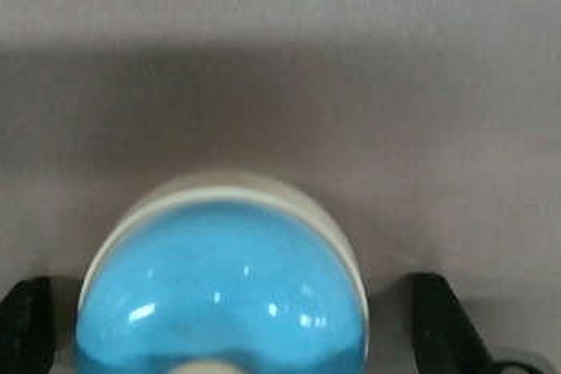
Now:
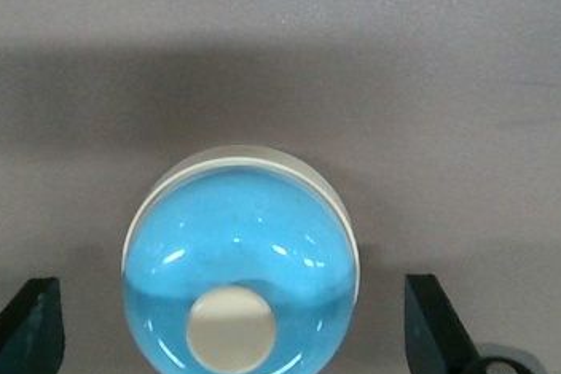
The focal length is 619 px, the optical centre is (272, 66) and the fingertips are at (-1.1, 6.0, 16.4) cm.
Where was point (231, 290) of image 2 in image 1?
[208, 364]
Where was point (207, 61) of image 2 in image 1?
[184, 69]
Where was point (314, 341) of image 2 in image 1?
out of view
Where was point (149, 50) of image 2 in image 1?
[112, 56]
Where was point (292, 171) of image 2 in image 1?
[286, 204]
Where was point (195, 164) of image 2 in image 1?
[168, 196]
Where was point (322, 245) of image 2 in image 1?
[323, 298]
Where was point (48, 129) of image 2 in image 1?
out of view
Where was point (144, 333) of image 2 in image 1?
out of view
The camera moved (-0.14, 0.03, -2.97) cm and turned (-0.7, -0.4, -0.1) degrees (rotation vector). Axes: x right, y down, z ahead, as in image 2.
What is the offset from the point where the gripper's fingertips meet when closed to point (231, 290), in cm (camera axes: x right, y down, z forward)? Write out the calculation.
Match in image 1: (208, 364)
Lens distortion: small
With the camera's turn undone = (208, 364) rotated by (0.7, 0.4, 0.1) degrees = (212, 354)
Shift in y = 354 − 290 = 64 px
Pixels from centre = 354 − 66 = 288 px
Depth = (focal length × move down − pixels from centre × move ahead) ÷ shift = (619 × 0.03 − 288 × (-2.97)) ÷ 64 = (18.57 − (-855.36)) ÷ 64 = 873.93 ÷ 64 = 13.7 cm
Right of the camera = (x − centre x) × depth ÷ focal length = (231 − 272) × 13.7 ÷ 619 = -0.9 cm
Down from the camera = (y − centre y) × depth ÷ focal length = (290 − 66) × 13.7 ÷ 619 = 5.0 cm
Offset = (right, down, depth) − fingertips = (-0.9, 5.0, 13.7) − (-1.1, 6.0, 16.4) = (0.2, -1.0, -2.7) cm
Would the fingertips close on that exact spot? maybe
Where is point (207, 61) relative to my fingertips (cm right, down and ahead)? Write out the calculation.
Match in image 1: (184, 69)
Lens distortion: small
With the camera's turn undone = (184, 69) rotated by (0.7, 0.4, 0.1) degrees = (188, 61)
Shift in x = 188 − 207 = -19 px
Pixels from centre = 188 − 272 = -84 px
Depth = (focal length × move right − pixels from centre × move ahead) ÷ shift = (619 × (-0.14) − (-84) × (-2.97)) ÷ (-19) = (-86.66 − 249.48) ÷ (-19) = -336.14 ÷ (-19) = 17.7 cm
Right of the camera = (x − centre x) × depth ÷ focal length = (207 − 272) × 17.7 ÷ 619 = -1.9 cm
Down from the camera = (y − centre y) × depth ÷ focal length = (61 − 66) × 17.7 ÷ 619 = -0.1 cm
Offset = (right, down, depth) − fingertips = (-1.9, -0.1, 17.7) − (-1.1, 6.0, 16.4) = (-0.8, -6.1, 1.3) cm
Would the fingertips close on that exact spot? no
